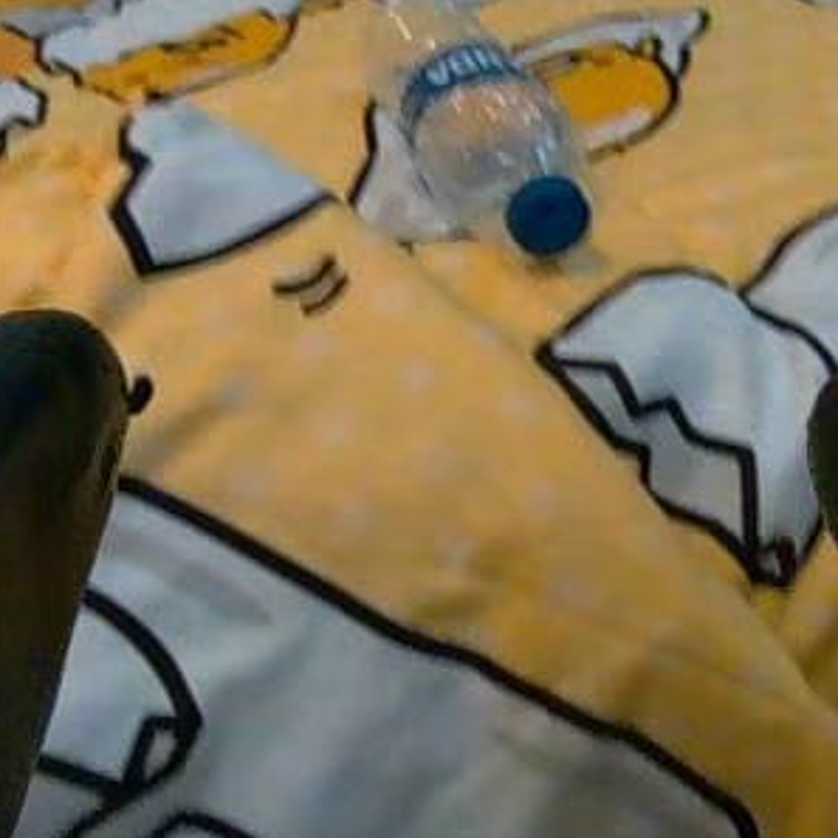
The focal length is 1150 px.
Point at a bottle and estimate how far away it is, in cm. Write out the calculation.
Position in the image: (492, 139)
Edge pixels: (414, 170), (543, 84)
Size in pixels = sqrt((543 - 414)**2 + (170 - 84)**2) = 155 px
Actual size ~ 6.1 cm
Distance from the camera = focal length * actual size / size in pixels = 1150 * 6.1 / 155 = 45.3 cm
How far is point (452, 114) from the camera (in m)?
0.447
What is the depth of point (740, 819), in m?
0.326
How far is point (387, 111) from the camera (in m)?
0.545
